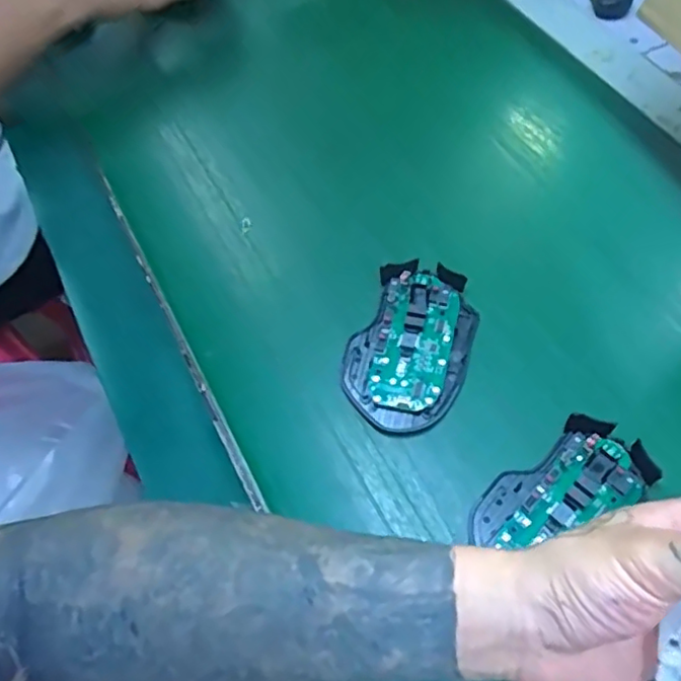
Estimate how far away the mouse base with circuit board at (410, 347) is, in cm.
38.9
